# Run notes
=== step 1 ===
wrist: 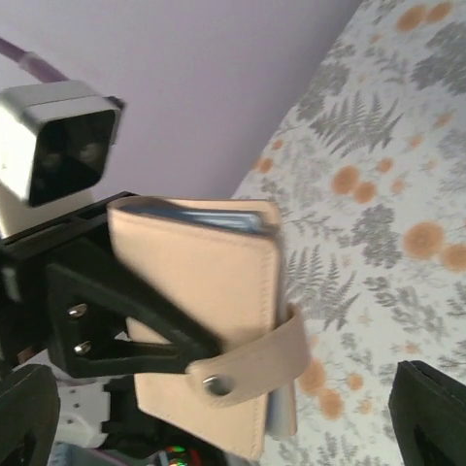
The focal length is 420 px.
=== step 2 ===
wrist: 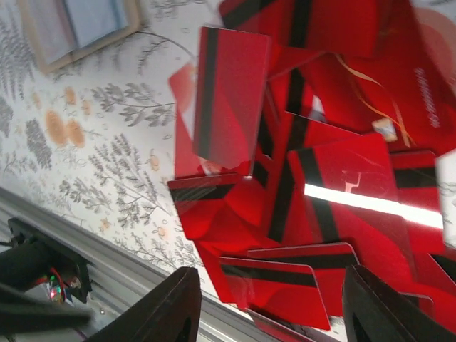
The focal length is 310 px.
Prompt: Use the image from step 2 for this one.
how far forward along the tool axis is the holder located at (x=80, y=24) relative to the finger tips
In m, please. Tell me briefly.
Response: Looks like 0.195 m.

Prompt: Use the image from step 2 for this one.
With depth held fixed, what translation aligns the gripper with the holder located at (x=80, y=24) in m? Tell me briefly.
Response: 0.159 m to the left and 0.076 m up, roughly.

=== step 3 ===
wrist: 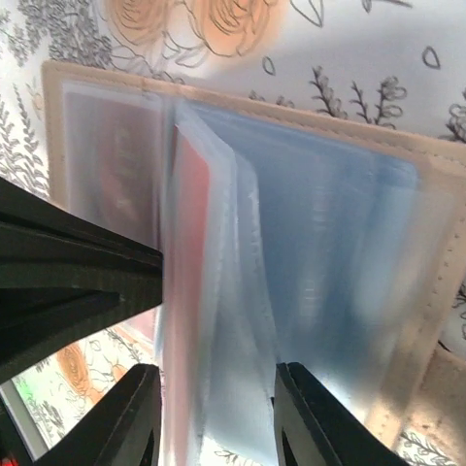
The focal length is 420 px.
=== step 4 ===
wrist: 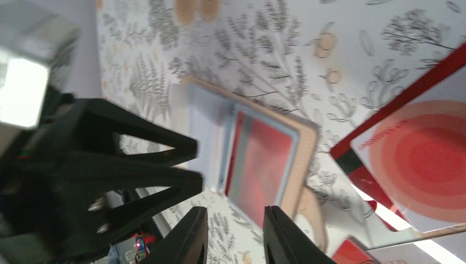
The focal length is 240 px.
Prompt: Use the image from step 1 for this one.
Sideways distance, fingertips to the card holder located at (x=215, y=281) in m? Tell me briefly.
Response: About 0.006 m to the left, I think.

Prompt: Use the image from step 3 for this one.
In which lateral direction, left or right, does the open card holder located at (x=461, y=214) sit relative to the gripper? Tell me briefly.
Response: Right, no doubt.

